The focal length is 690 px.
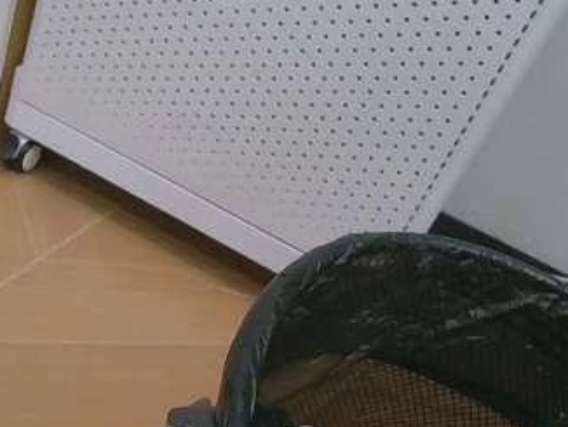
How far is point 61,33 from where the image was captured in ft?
2.738

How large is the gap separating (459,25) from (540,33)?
75mm

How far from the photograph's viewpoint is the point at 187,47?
79.5 cm

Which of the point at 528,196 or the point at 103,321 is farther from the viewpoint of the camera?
the point at 528,196

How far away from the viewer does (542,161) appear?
120.5 centimetres

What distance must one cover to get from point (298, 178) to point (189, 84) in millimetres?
169

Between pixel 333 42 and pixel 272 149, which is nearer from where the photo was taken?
pixel 333 42

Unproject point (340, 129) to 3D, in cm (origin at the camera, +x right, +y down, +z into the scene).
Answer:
(5.9, -9.0, 77.7)

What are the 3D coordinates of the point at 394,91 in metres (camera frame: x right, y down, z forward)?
(0.112, -0.126, 0.749)

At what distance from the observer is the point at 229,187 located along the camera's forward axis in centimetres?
83.7

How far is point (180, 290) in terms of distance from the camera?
0.840 meters

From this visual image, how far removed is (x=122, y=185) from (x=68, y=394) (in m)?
0.331

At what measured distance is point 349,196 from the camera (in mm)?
799

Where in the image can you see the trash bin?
(539, 340)

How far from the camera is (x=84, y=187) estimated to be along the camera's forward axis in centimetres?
95.5

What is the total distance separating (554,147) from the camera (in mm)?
1193

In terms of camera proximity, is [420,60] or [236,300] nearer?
[420,60]

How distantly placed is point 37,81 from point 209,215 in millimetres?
284
